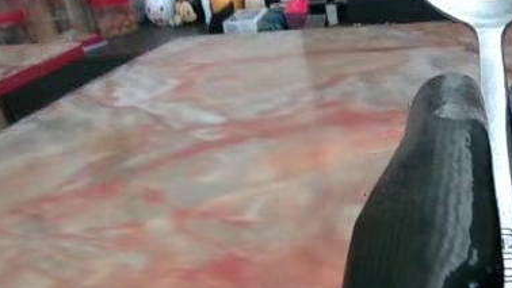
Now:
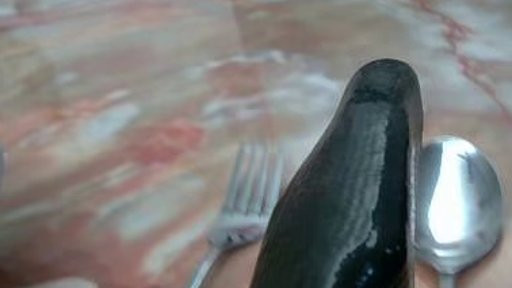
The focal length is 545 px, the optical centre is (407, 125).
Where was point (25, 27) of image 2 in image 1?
[249, 140]
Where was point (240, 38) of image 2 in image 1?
hidden
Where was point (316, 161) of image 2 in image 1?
on the gripper
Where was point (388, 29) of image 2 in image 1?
out of view
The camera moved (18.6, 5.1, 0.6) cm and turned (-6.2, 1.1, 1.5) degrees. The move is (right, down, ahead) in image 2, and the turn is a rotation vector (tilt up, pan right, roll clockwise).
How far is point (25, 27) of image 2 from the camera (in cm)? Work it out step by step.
Same point in image 1: (249, 140)
Lens distortion: small
Without the rotation = (249, 140) rotated by (6.2, -1.1, -1.5) degrees = (237, 85)
Parallax in x = 237 − 25 = 212 px
Pixels from centre = 237 − 407 = -170 px
Depth = (focal length × move right − pixels from centre × move ahead) / parallax = (545 × 18.6 − (-170) × 0.6) / 212 = (10137 − (-102)) / 212 = 10239 / 212 = 48.3 cm
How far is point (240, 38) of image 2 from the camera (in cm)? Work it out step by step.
Same point in image 1: hidden, so can't triangulate
Estimated depth ≈ 40.1 cm
